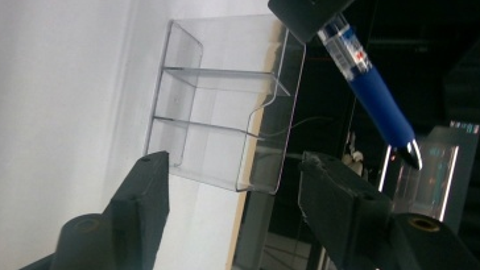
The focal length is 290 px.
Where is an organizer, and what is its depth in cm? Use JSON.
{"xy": [230, 74], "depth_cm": 20.7}
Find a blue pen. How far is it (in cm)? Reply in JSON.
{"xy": [336, 34], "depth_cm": 11.6}
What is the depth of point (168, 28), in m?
0.24
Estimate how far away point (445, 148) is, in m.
2.31
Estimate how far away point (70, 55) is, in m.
0.17
